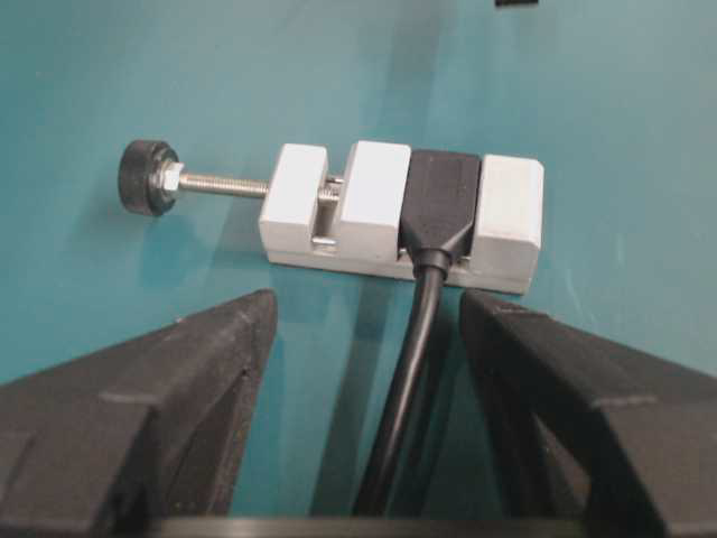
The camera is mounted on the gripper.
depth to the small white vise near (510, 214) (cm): 15.7
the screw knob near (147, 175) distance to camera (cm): 17.1
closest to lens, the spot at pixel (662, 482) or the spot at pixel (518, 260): spot at pixel (662, 482)
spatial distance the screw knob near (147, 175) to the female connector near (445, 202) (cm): 7.1
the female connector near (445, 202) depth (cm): 16.2
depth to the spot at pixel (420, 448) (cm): 15.5
